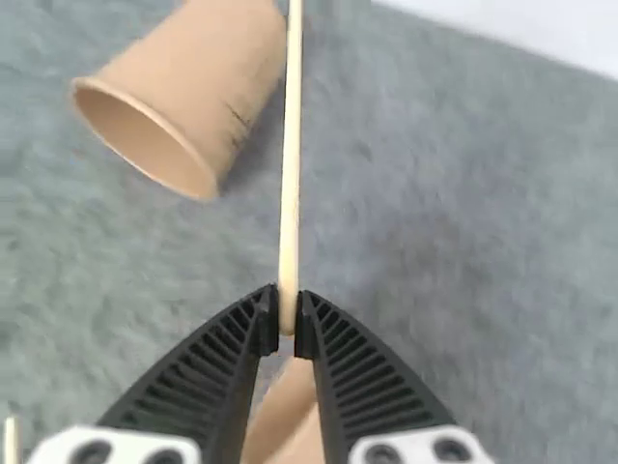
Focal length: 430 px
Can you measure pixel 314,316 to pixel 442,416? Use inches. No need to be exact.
2 inches
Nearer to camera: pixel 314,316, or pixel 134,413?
pixel 134,413
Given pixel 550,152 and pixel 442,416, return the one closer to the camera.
pixel 442,416
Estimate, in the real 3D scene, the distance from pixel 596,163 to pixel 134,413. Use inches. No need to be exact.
11 inches
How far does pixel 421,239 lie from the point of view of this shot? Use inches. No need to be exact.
10 inches
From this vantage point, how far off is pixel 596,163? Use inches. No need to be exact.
11 inches
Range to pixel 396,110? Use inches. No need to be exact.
10 inches
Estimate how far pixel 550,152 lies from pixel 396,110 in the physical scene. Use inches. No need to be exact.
4 inches
